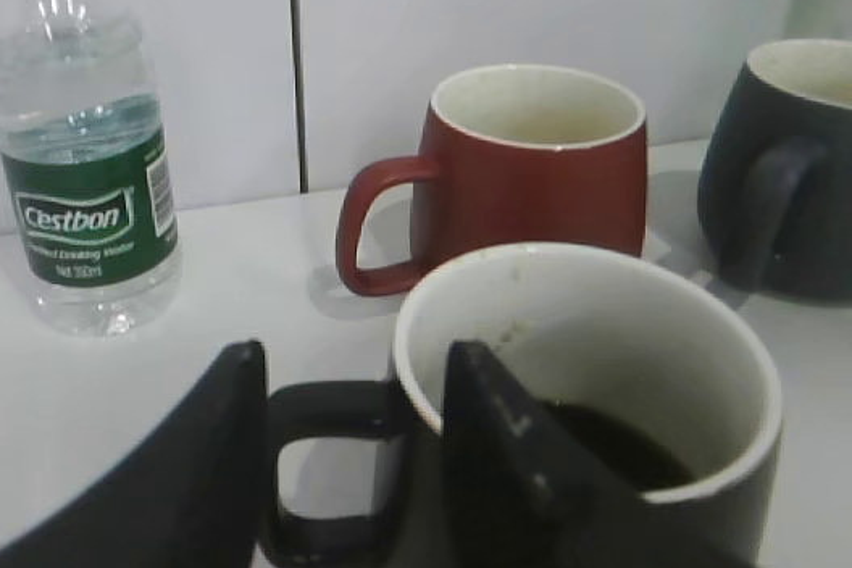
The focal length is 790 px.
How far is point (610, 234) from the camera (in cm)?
28.1
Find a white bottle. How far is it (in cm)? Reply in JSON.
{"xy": [68, 84], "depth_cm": 27.1}
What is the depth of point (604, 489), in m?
0.08
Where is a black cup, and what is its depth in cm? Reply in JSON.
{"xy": [775, 189], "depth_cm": 28.2}
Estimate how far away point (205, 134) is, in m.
0.39
